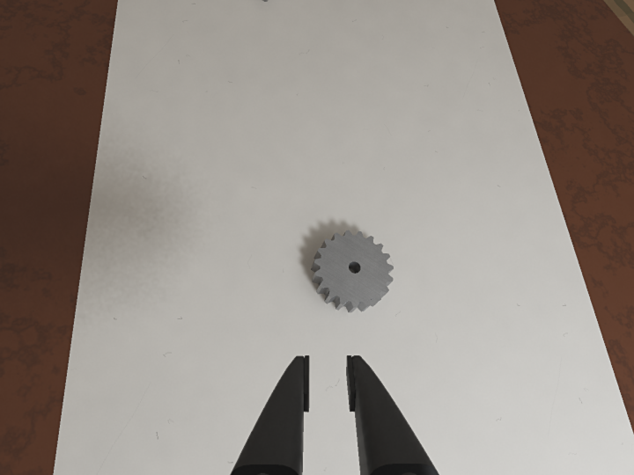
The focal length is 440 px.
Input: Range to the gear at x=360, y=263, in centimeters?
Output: 28.4
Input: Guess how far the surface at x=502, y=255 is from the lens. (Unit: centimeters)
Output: 32.2
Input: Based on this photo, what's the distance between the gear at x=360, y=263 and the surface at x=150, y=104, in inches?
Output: 7.5
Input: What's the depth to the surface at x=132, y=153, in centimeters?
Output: 30.2
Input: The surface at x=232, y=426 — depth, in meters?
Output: 0.246
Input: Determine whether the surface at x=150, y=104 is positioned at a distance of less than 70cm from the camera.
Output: Yes
